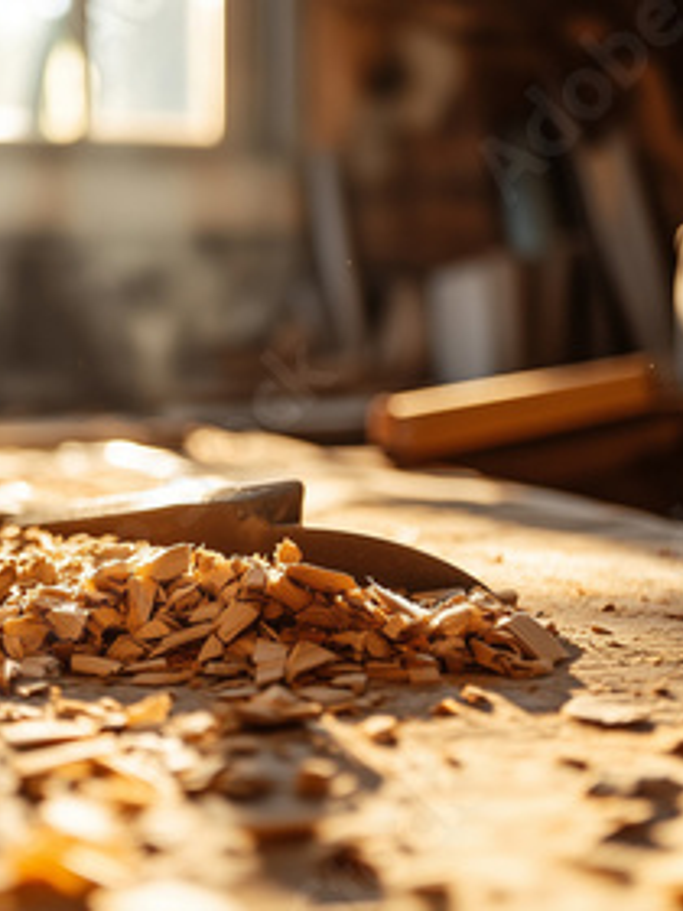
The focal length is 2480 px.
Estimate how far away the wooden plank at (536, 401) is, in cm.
232.9
